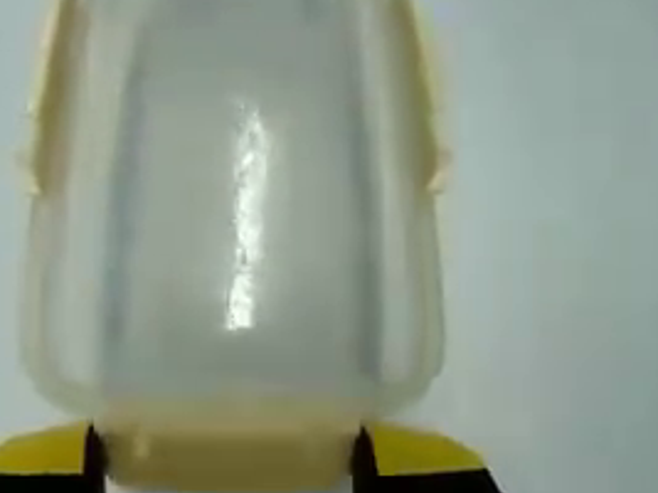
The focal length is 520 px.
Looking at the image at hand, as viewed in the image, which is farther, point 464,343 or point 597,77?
point 597,77

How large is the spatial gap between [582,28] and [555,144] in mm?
84

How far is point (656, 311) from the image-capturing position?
229 mm

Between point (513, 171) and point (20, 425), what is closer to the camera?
point (20, 425)

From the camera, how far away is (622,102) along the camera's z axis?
0.829 ft

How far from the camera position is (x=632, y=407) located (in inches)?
8.56

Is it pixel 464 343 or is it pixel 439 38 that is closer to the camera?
pixel 464 343

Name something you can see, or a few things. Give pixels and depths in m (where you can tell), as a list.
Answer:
- end latch (230,459): 0.113 m
- clear plastic container (230,168)

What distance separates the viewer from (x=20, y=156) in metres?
0.215

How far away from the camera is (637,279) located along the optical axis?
0.758 feet

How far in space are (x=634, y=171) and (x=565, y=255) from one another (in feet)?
0.224

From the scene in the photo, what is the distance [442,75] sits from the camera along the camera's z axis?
0.244 meters

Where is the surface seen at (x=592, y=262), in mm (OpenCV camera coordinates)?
(128, 11, 231)

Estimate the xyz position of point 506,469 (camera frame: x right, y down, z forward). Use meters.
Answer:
(0.081, 0.098, 0.208)

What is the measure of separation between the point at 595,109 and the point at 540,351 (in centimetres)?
12.9

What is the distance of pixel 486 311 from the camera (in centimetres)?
22.1

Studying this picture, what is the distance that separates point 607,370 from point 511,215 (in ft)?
0.295

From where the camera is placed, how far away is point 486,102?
243 millimetres
